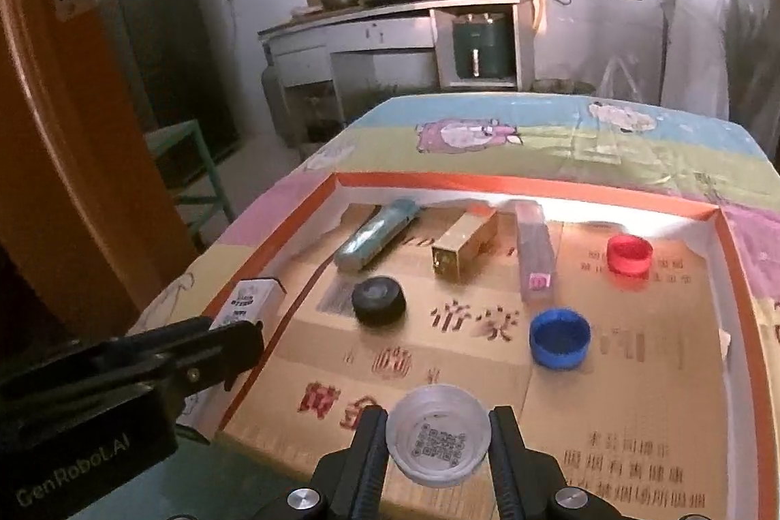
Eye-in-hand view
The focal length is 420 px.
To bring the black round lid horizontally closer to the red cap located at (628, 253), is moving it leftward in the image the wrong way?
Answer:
yes
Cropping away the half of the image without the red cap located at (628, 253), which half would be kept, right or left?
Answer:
right
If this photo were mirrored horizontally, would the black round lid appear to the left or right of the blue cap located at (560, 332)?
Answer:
right
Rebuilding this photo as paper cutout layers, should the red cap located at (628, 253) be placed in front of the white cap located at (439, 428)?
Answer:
no
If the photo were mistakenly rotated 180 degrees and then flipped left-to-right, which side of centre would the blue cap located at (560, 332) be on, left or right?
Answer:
right
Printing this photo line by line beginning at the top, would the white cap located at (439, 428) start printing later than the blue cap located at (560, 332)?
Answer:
yes
